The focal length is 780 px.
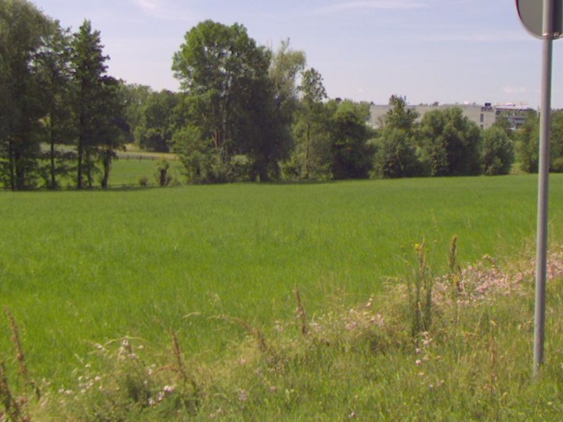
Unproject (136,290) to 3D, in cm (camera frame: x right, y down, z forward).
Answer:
(-210, 110, 1116)

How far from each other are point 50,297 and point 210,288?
245 centimetres

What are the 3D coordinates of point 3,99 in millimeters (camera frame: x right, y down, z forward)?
(-26965, -10338, 73137)

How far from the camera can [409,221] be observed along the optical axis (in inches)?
1032

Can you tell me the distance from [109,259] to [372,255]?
5.40 m

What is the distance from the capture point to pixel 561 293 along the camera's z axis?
775 centimetres

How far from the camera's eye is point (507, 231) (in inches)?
910

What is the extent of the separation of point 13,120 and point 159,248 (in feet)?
203

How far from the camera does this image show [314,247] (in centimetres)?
1735

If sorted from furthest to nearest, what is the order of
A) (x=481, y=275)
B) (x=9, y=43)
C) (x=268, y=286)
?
(x=9, y=43) > (x=268, y=286) > (x=481, y=275)

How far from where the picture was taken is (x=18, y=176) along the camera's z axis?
250 ft

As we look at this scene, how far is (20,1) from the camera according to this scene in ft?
234

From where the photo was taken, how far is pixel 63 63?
77.5 meters

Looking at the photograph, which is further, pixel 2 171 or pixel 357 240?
pixel 2 171

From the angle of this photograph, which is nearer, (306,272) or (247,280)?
(247,280)

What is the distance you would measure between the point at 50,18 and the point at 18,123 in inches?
411

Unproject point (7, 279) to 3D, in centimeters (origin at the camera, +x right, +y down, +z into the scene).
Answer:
(-445, 106, 1238)

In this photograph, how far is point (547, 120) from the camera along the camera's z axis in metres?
4.96

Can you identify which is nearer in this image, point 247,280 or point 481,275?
point 481,275

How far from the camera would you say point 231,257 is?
1575cm

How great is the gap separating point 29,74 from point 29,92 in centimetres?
230

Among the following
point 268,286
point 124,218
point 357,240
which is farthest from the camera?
point 124,218

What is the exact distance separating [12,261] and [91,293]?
13.8 feet
